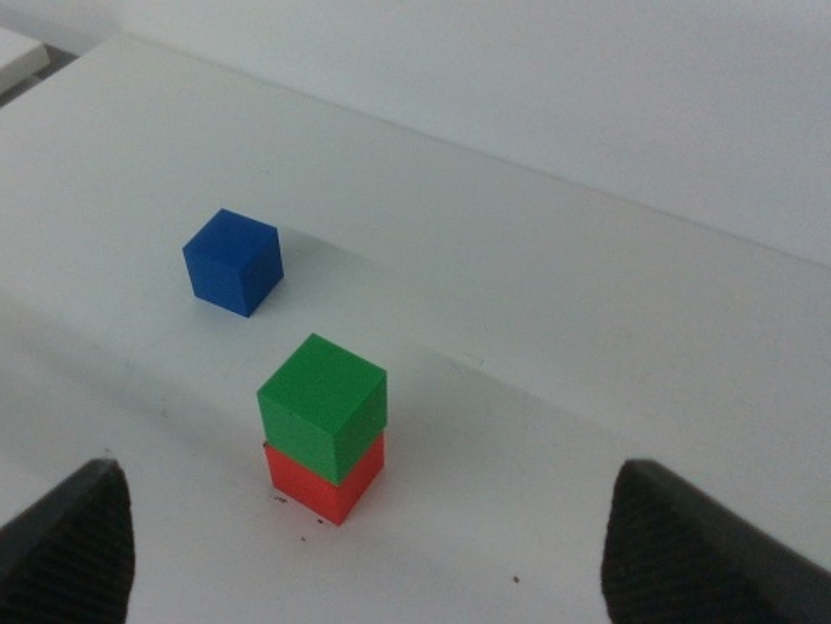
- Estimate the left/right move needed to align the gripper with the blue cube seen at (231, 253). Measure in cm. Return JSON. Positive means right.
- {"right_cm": -7.5}
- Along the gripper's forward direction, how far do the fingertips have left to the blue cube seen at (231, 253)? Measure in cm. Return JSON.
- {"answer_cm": 42.4}
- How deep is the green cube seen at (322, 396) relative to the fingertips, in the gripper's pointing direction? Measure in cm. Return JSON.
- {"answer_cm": 26.4}
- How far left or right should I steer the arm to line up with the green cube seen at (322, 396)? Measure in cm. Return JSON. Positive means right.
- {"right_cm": -1.0}
